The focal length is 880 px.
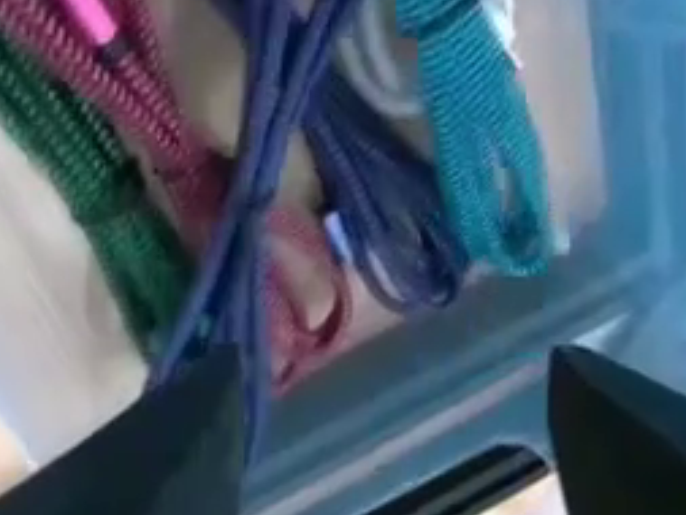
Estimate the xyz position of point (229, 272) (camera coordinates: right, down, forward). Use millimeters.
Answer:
(-25, 3, 191)

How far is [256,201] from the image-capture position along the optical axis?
0.185 m

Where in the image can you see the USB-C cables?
[280,36]

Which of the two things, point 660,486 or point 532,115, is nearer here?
point 660,486

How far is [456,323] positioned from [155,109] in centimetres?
11.5

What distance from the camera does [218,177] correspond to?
18.7 centimetres

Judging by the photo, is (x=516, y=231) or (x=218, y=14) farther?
(x=516, y=231)

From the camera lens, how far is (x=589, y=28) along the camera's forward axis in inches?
8.58

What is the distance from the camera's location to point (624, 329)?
0.848 feet

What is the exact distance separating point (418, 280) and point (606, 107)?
68 mm

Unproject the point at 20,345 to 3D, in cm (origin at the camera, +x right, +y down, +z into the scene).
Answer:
(-7.5, 2.0, 20.3)

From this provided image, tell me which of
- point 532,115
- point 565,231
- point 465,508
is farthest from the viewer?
point 465,508

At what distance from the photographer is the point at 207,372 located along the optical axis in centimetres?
9.4

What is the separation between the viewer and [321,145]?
195mm

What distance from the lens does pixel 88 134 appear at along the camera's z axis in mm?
171

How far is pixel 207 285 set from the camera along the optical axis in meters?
0.190

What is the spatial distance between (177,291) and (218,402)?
0.113m

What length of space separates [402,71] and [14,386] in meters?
0.117
